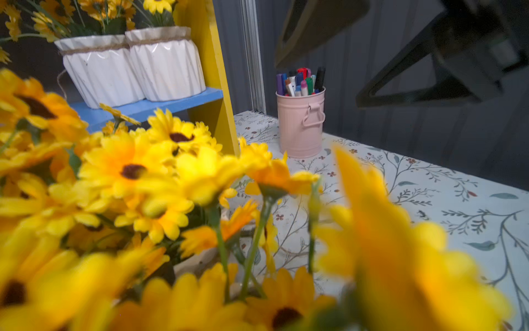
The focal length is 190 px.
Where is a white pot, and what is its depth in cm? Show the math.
Location: (164, 51)
Opposite edges: (135, 69), (198, 54)
Size in pixels = sqrt((198 - 135)^2 + (69 - 54)^2) = 65 px
Physical size: about 8.6 cm
Depth = focal length * physical size / size in pixels = 190 * 8.6 / 65 = 25.1 cm
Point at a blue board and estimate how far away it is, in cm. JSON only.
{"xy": [140, 109], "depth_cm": 23.8}
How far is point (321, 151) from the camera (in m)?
0.393
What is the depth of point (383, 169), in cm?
32.3
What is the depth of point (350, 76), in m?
0.438
